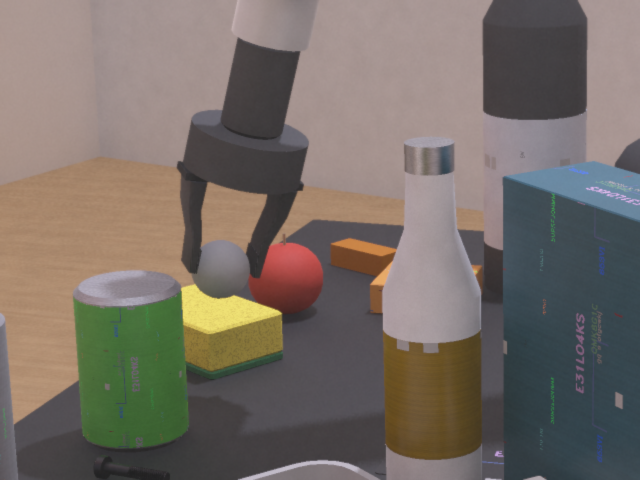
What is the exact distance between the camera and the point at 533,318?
1060 mm

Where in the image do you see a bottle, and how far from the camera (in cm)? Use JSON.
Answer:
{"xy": [432, 330], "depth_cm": 106.7}

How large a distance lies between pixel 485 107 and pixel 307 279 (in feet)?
0.698

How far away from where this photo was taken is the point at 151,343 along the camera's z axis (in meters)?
1.201

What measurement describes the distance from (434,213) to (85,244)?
415.1 centimetres

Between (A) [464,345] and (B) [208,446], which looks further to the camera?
(B) [208,446]

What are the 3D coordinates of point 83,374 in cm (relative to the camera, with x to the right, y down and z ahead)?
(-16.1, 9.2, 122.0)

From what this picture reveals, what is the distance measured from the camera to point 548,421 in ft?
3.487

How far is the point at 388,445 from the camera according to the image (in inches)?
43.63

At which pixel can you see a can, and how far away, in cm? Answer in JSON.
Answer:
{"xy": [131, 360], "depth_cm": 120.0}

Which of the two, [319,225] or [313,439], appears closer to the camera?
[313,439]

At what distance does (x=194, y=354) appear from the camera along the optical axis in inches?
53.76

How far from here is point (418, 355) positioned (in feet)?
3.519

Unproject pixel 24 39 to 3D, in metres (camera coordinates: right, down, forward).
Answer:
(-0.971, -0.659, 5.888)

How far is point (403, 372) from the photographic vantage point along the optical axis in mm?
1081

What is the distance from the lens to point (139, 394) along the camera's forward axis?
3.960ft

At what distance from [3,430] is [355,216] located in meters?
4.283

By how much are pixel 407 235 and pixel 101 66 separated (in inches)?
203.91

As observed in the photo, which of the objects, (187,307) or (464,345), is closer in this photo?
(464,345)
